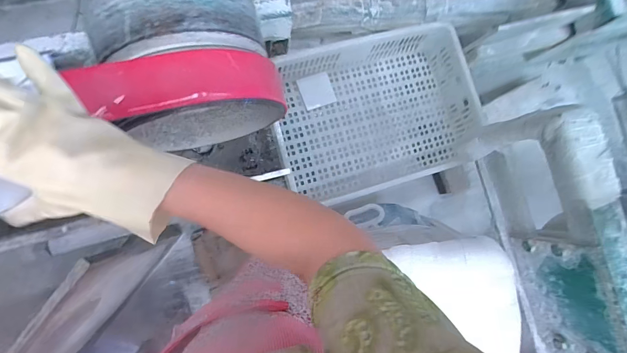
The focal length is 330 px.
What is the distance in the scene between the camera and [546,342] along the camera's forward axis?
0.750 metres

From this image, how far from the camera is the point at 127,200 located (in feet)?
0.861

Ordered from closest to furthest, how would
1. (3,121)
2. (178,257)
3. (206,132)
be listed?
1. (3,121)
2. (206,132)
3. (178,257)

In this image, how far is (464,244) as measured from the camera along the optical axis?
1.928 ft

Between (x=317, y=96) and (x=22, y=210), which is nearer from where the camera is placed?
(x=22, y=210)

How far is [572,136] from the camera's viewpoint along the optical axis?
534 mm

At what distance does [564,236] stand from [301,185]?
0.635 m

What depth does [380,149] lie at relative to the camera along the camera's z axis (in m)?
1.045

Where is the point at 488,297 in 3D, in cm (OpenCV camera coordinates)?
(30.8, 21.2, 58.6)

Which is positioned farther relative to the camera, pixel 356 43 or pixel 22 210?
pixel 356 43

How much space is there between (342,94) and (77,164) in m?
0.867

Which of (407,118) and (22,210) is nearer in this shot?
(22,210)

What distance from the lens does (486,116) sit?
1206 mm

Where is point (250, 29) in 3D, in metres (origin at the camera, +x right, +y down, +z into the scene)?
(-0.096, -0.224, 0.507)

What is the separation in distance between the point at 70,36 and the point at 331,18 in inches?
24.96

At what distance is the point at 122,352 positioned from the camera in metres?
1.088

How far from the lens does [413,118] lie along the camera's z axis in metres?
1.063

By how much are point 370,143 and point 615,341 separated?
0.696 meters

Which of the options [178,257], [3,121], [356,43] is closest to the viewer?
[3,121]

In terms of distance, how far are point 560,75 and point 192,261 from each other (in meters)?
1.573

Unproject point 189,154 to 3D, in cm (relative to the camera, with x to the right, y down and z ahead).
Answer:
(-43.4, -7.8, 116.8)

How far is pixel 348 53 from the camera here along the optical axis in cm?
102.4

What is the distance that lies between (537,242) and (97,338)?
1254 mm
